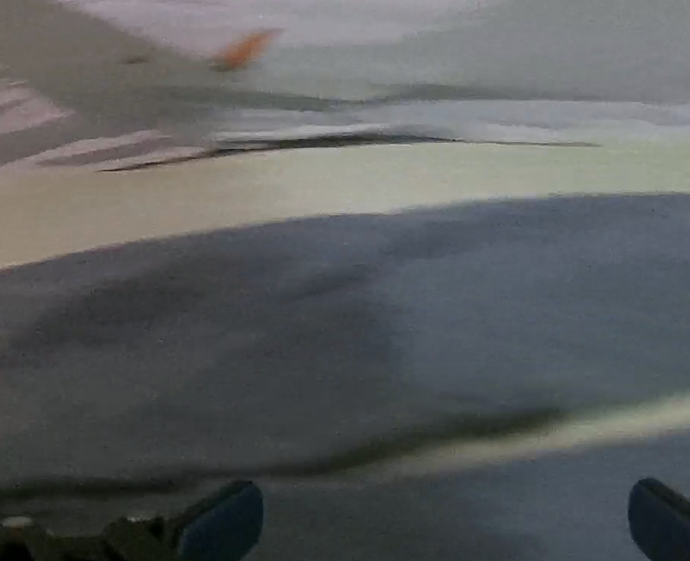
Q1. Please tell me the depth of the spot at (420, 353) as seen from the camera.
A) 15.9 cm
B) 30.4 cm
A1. B

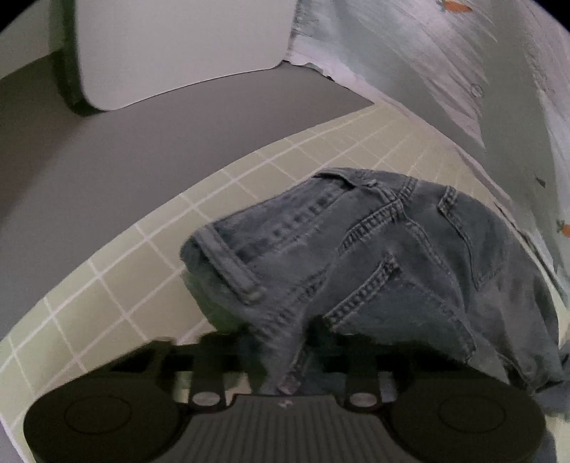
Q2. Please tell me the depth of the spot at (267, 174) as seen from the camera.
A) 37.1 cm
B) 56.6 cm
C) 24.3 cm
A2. C

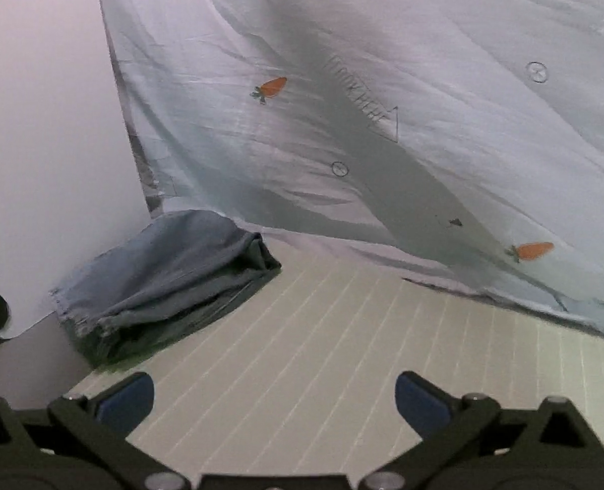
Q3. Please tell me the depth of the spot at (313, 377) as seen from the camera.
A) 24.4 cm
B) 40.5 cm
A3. B

